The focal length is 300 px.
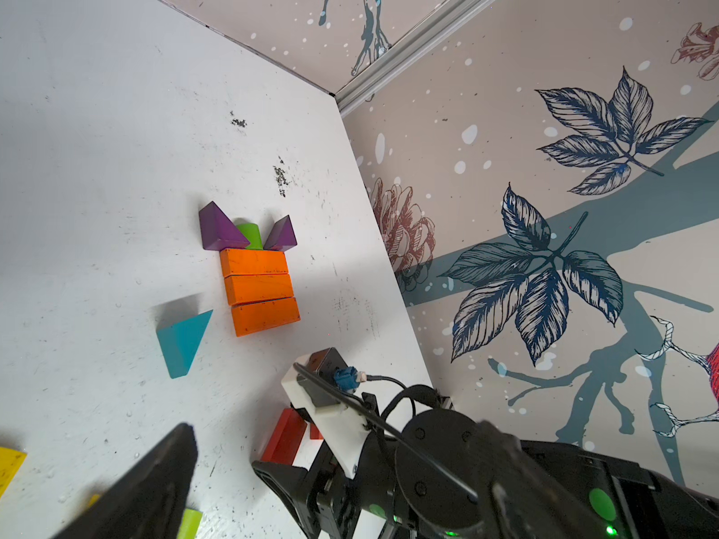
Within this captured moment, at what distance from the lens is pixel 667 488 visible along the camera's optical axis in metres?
0.221

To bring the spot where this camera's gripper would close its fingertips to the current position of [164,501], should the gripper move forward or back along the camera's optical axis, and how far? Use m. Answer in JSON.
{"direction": "back", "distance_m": 0.021}

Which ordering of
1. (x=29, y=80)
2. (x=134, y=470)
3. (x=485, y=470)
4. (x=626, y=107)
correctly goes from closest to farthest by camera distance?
(x=134, y=470), (x=485, y=470), (x=29, y=80), (x=626, y=107)

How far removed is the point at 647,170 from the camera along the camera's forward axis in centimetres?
50.9

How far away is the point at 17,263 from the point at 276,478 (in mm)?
247

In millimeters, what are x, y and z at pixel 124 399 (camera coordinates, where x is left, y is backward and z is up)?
(181, -218, -94)

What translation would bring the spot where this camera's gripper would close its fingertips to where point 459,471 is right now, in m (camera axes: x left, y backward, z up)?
(-0.064, -0.083, -0.058)

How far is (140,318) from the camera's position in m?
0.242

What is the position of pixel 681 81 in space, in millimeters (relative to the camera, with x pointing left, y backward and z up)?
(-463, -479, 255)

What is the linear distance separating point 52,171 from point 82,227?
0.152 ft

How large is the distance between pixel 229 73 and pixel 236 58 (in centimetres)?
4.3

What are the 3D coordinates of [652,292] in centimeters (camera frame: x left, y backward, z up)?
(-46.1, -52.8, -3.4)

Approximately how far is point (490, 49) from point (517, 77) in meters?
0.078

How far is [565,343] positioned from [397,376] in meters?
0.317

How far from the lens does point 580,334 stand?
589 mm

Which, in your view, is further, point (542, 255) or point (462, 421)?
point (542, 255)

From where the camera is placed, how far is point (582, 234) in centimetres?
56.3

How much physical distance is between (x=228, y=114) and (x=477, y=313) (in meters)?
0.591

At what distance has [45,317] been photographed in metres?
0.191

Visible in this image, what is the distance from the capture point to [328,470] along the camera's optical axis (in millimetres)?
246

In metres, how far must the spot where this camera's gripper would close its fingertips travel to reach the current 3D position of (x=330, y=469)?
0.184

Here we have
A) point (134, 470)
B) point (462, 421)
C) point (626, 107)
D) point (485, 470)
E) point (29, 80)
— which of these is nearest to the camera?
point (134, 470)

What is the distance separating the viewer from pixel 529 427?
26.18 inches

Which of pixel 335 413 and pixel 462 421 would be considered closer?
pixel 462 421

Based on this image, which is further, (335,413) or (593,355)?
(593,355)

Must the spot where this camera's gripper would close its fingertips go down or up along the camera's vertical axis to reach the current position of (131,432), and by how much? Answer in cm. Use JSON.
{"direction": "down", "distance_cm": 6.8}

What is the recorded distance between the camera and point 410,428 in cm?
19.9
